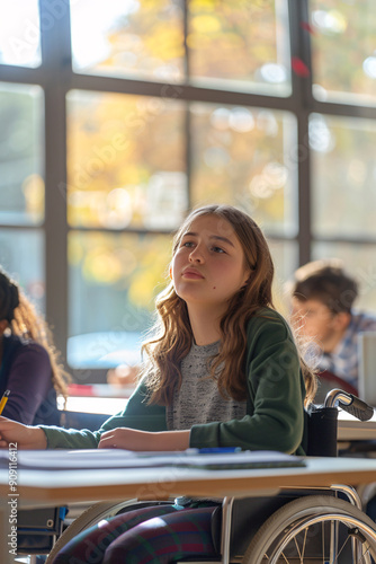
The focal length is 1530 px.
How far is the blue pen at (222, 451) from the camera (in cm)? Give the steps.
Opposite edges: (198, 451), (241, 450)
Actual span across the line of sight ≈ 7.4 cm
Span in pixels = √((241 − 198)² + (451 − 450)²) = 43 px
Depth = focal length × actual span ÷ span in pixels = 1530 × 7.4 ÷ 43 = 263.3 cm
